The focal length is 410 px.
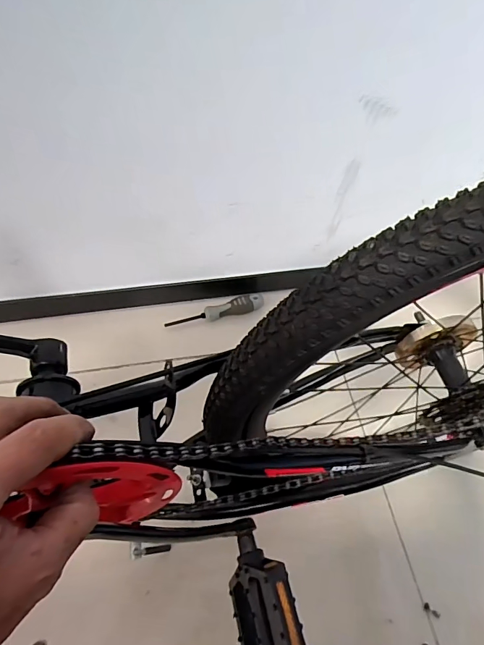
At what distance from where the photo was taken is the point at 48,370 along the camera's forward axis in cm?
31.8

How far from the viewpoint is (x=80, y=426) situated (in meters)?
0.222

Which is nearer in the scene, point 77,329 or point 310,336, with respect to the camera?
point 310,336

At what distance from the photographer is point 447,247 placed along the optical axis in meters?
0.220

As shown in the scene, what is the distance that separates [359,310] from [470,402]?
22.4 cm

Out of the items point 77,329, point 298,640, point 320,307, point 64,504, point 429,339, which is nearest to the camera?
point 64,504

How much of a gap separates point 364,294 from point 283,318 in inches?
2.15

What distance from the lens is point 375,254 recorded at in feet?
0.772

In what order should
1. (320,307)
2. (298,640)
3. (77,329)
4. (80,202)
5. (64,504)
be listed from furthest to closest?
(80,202), (77,329), (298,640), (320,307), (64,504)

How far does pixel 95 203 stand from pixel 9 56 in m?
0.225

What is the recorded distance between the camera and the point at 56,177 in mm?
645

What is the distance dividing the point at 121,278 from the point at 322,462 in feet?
1.963

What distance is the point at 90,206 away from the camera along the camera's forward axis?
2.323 ft

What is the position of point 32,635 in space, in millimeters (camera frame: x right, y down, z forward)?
(-252, 378, 491)

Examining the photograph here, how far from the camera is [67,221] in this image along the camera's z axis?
0.698 m

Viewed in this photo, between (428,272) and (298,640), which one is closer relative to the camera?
(428,272)

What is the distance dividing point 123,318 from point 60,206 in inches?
8.16

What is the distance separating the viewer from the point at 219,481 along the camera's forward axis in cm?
49.6

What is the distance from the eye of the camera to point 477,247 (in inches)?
8.62

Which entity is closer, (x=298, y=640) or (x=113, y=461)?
(x=113, y=461)

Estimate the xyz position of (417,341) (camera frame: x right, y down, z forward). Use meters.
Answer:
(0.193, 0.021, 0.448)

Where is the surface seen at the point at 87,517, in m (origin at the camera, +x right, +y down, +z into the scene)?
(-0.081, 0.104, 0.217)

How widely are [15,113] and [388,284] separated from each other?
572 millimetres
